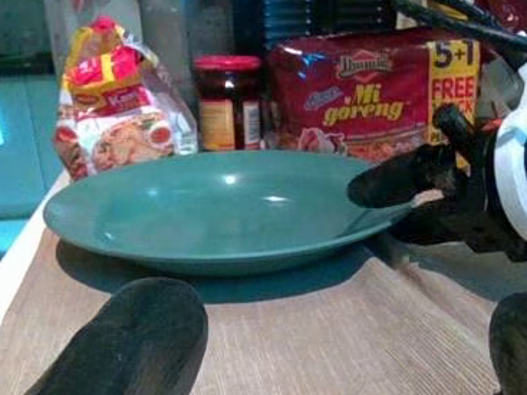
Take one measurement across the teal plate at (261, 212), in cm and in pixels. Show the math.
Physical span ≈ 20.6 cm
Edges: (45, 219), (408, 208)
Span in pixels = √((408 − 45)² + (219 − 208)²) = 363 px
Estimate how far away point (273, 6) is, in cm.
64.0
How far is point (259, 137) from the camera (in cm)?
52.7
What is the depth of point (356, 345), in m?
0.236
